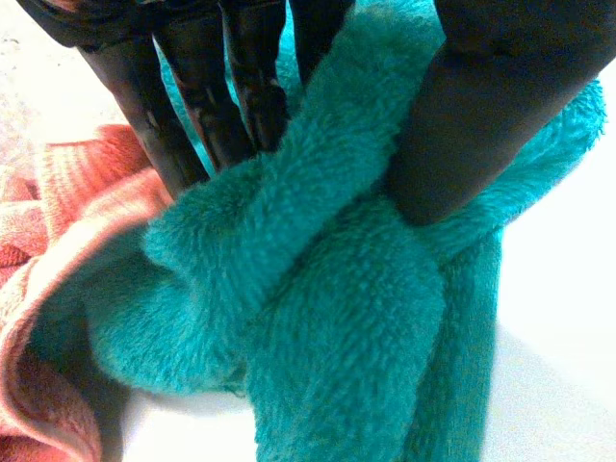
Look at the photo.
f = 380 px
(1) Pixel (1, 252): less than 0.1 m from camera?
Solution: No
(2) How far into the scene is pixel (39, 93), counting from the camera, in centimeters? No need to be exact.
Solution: 43 cm from the camera.
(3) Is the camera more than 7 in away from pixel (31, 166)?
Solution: Yes
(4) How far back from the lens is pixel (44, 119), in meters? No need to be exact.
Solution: Estimated at 0.44 m.
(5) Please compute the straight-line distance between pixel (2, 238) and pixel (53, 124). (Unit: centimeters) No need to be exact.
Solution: roughly 27 cm
